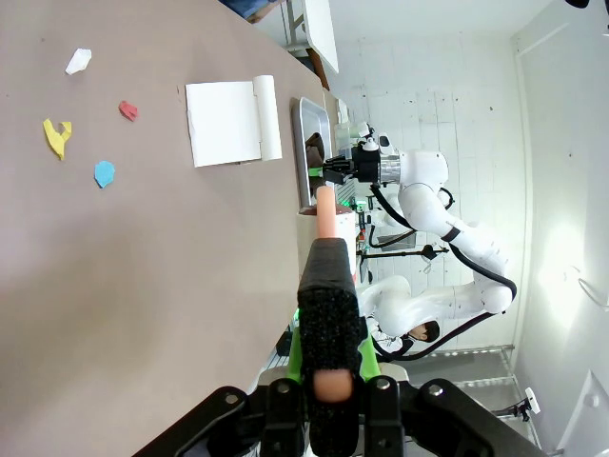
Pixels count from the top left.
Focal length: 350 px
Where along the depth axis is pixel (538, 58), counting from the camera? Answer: Along the camera's viewing axis, pixel (538, 58) is 2.533 m out.
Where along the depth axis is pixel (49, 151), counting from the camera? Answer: Along the camera's viewing axis, pixel (49, 151) is 0.200 m out.
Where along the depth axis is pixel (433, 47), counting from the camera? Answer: Along the camera's viewing axis, pixel (433, 47) is 3.072 m out.
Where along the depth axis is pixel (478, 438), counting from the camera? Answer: Along the camera's viewing axis, pixel (478, 438) is 0.069 m out.
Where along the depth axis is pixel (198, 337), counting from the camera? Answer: Along the camera's viewing axis, pixel (198, 337) is 0.382 m out.
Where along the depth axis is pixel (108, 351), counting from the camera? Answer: Along the camera's viewing axis, pixel (108, 351) is 0.247 m out.
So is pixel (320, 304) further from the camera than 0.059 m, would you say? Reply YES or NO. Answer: YES
